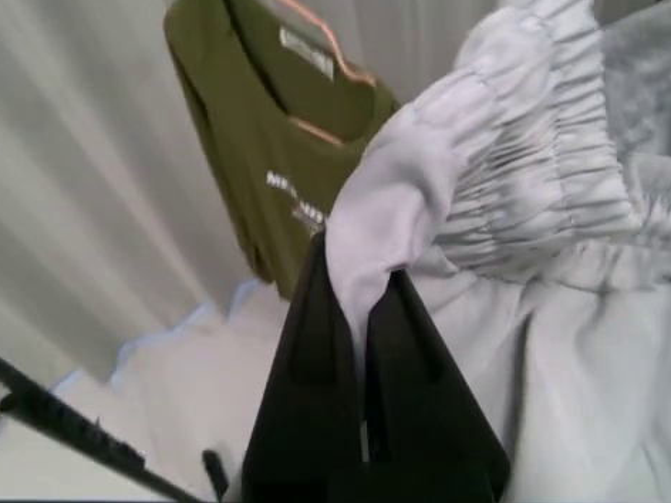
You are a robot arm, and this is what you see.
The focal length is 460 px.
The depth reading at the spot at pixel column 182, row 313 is 1.5 meters.
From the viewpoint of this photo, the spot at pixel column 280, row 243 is 0.6 meters away.
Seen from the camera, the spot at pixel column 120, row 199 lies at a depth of 1.1 meters.
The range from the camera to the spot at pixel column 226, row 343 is 1.4 meters.
